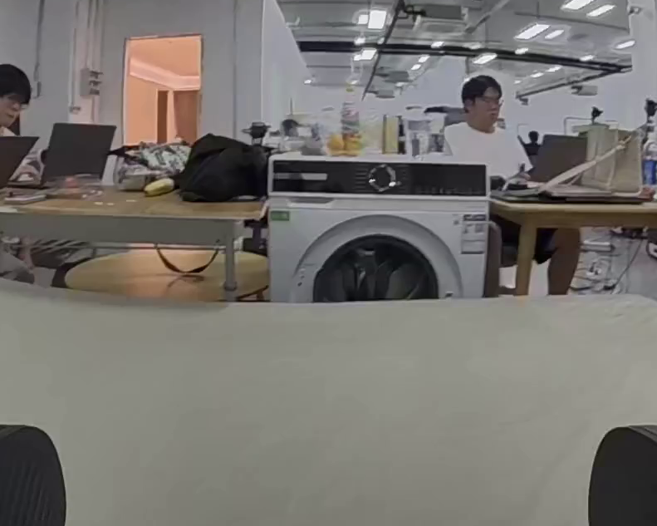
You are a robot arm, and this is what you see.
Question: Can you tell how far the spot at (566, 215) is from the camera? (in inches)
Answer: 45.2 inches

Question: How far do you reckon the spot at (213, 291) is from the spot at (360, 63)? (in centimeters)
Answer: 704.6 centimeters

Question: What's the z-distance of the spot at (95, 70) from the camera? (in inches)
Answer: 216.1 inches

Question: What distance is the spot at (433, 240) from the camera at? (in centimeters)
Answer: 122.6 centimeters

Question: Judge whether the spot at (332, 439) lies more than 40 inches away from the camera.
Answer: no

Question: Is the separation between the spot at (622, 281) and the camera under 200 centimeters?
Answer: no

